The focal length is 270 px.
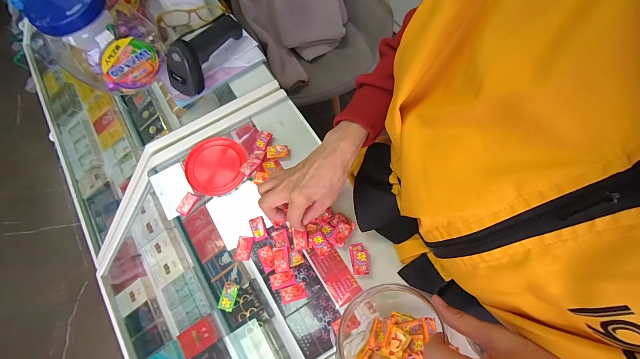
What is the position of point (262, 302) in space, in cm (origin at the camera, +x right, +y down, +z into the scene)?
(-12.0, 25.5, 55.9)

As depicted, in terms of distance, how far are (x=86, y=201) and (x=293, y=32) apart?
857 millimetres

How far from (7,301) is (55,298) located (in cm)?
17.4

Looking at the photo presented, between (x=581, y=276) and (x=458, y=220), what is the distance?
2.76 inches

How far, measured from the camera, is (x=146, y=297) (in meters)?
0.626

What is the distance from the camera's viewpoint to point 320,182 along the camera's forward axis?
0.331 meters

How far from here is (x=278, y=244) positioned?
0.402m

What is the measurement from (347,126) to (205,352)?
1.804ft

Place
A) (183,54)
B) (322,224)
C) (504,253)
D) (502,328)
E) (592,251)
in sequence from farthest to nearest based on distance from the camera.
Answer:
(183,54) → (322,224) → (502,328) → (504,253) → (592,251)

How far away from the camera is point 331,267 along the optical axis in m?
0.519

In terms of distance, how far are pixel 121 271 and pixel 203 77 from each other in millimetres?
1482

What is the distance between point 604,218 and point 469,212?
6.6 cm

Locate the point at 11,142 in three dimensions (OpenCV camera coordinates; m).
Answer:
(-1.686, -0.201, 1.476)

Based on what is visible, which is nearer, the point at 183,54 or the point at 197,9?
the point at 183,54

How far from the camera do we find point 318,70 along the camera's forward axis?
1.051 m

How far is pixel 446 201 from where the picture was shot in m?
0.200

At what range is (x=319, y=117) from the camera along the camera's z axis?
4.885ft

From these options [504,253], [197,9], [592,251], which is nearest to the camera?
[592,251]

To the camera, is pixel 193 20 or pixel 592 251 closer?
pixel 592 251

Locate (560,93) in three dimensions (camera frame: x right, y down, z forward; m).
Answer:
(0.126, -0.045, 0.141)

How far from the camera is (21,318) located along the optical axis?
1109 millimetres

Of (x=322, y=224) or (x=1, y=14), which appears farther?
(x=1, y=14)

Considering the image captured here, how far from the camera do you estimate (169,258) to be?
62.1 cm
